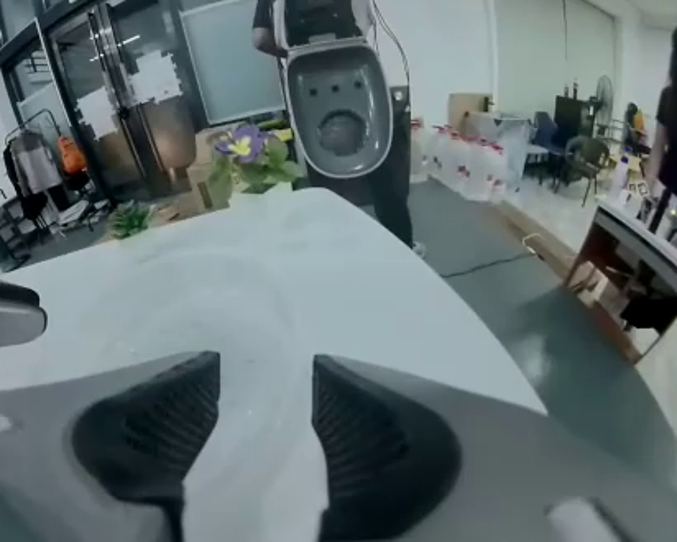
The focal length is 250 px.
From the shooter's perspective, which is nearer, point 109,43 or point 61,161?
point 109,43

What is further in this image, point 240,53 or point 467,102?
point 467,102

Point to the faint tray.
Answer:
(199, 288)

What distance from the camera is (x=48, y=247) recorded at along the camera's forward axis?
1.687 m

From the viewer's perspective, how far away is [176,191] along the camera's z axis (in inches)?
97.42

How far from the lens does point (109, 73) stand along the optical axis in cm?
134.4

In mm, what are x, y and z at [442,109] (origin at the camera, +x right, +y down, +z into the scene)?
(1183, -1618, 2290)

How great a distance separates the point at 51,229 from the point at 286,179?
4089mm

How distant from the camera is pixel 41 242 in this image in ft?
5.816

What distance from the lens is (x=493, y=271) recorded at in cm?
146.3

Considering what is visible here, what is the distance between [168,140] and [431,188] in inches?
110.96

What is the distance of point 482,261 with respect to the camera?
4.990ft

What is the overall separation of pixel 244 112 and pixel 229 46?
0.715m

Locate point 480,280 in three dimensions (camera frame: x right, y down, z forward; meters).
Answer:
(0.823, 0.067, 1.427)

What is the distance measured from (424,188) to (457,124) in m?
0.978

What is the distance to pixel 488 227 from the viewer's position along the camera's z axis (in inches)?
69.76

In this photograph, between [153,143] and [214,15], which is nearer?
[214,15]

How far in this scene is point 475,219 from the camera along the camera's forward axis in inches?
72.77
